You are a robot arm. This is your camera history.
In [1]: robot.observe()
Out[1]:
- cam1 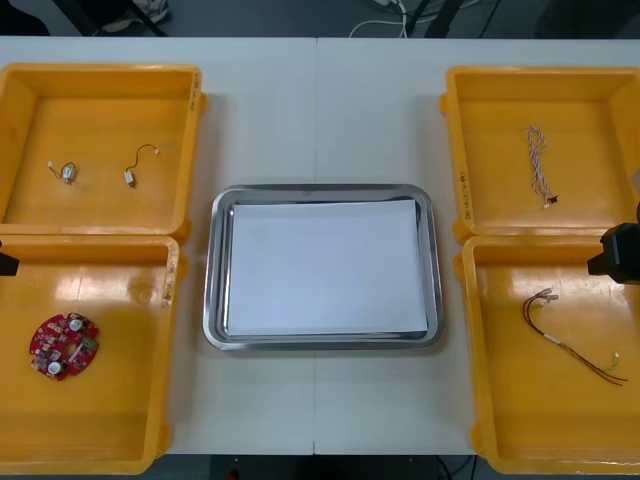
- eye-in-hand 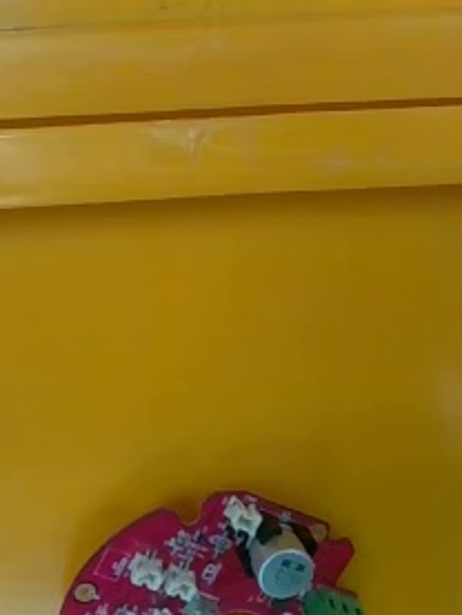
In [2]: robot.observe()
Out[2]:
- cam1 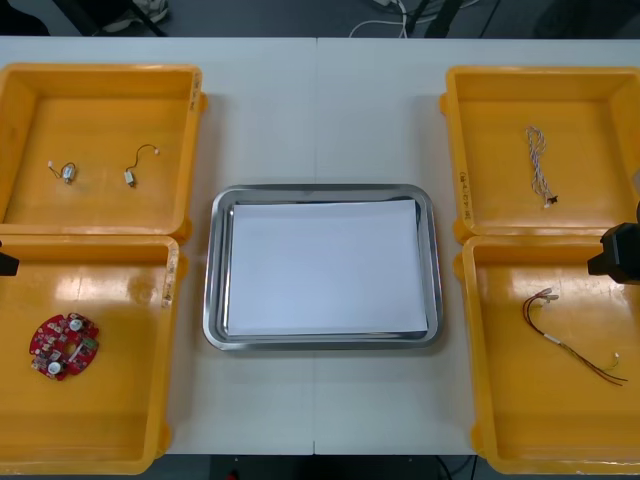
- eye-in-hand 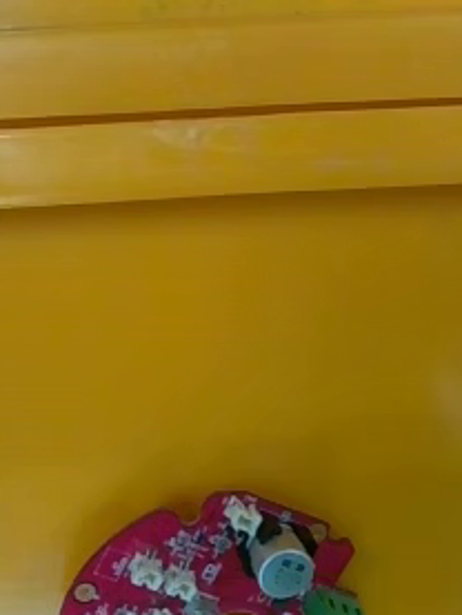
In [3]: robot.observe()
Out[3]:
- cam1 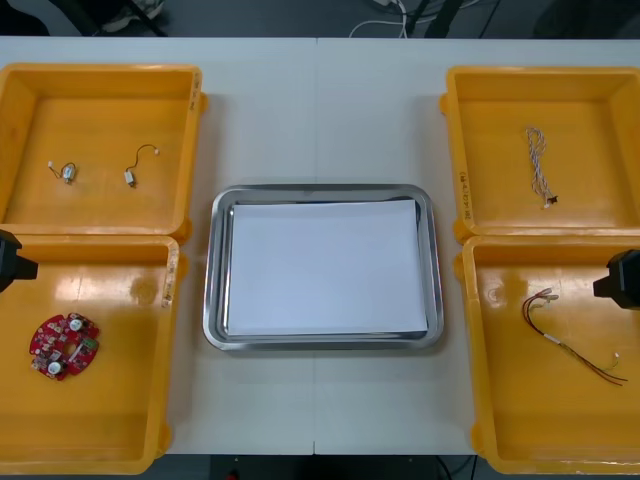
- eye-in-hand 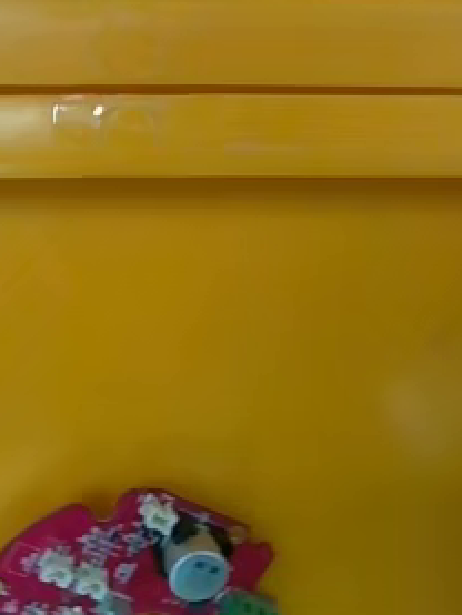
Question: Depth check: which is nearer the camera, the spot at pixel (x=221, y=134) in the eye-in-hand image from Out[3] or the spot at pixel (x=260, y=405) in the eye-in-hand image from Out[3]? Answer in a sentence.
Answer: The spot at pixel (x=221, y=134) in the eye-in-hand image from Out[3] is in front.

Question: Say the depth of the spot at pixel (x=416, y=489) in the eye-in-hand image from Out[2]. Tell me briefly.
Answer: Maybe 0.262 m.

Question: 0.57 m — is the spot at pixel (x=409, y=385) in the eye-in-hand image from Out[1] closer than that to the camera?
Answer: yes

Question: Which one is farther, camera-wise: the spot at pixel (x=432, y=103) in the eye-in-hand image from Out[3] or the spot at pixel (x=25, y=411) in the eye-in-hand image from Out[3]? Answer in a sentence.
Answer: That's the spot at pixel (x=25, y=411) in the eye-in-hand image from Out[3].

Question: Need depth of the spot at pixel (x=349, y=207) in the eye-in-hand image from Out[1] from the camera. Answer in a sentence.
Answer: I'd estimate 0.238 m.

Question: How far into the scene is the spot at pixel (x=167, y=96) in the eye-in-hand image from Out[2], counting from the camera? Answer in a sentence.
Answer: I'd say 0.165 m.

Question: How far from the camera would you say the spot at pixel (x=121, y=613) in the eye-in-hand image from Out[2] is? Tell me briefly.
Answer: Looks like 0.247 m.

